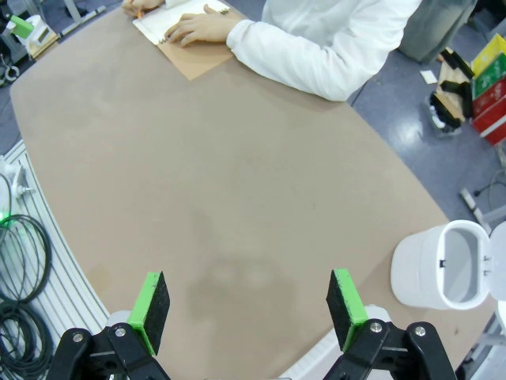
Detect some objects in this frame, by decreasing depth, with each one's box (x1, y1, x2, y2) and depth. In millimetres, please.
- white paper: [420, 70, 438, 84], 1782 mm
- white paper: [133, 0, 229, 45], 578 mm
- brown paper folder: [157, 41, 233, 81], 556 mm
- white trash bin: [391, 220, 506, 310], 415 mm

